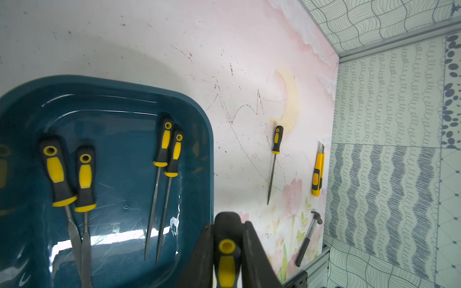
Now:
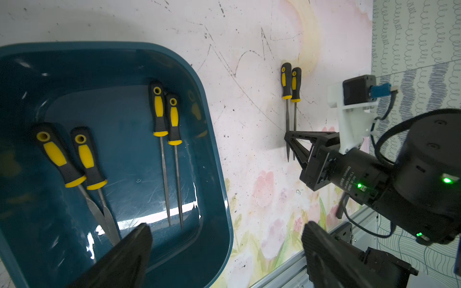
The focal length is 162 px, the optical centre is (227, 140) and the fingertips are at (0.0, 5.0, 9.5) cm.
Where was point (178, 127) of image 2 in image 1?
[177, 160]
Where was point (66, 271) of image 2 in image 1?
out of view
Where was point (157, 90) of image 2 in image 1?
[168, 125]
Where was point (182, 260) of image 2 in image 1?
out of view
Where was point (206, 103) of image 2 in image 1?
[212, 145]
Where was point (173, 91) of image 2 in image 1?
[181, 127]
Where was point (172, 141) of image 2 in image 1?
[169, 172]
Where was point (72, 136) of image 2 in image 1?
[78, 154]
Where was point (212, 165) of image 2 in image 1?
[200, 201]
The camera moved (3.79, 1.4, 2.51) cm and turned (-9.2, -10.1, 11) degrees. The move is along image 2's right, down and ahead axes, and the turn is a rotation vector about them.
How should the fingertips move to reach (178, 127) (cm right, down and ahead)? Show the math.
Same point in image 1: (177, 160)
Lens distortion: small
Without the rotation = (177, 160) rotated by (9.2, 10.1, -11) degrees = (209, 140)
Disparity in x = 209 - 178 = 31 px
Pixels from centre = 209 - 227 = -18 px
Depth = (focal length × move right - pixels from centre × move ahead) / disparity = (162 × 3.79 - (-18) × 2.51) / 31 = (613.98 - (-45.18)) / 31 = 659.16 / 31 = 21.3 cm
Right of the camera = (x - centre x) × depth / focal length = (178 - 227) × 21.3 / 162 = -6.4 cm
Down from the camera = (y - centre y) × depth / focal length = (127 - 140) × 21.3 / 162 = -1.7 cm
From the fingertips = (right, down, depth) - fingertips = (-6.4, -1.7, 21.3) - (0.0, 5.0, 9.5) = (-6.4, -6.7, 11.8) cm
Is that point where the fingertips would close? no
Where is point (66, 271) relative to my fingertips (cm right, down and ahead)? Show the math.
Same point in image 1: out of view, so can't triangulate
Depth by eye ≈ 16.0 cm
Right of the camera ≈ -15.9 cm
Down from the camera ≈ 12.2 cm
From the fingertips = (right, down, depth) - fingertips = (-15.9, 12.2, 16.0) - (0.0, 5.0, 9.5) = (-15.9, 7.2, 6.5) cm
Is that point where the fingertips would close? no
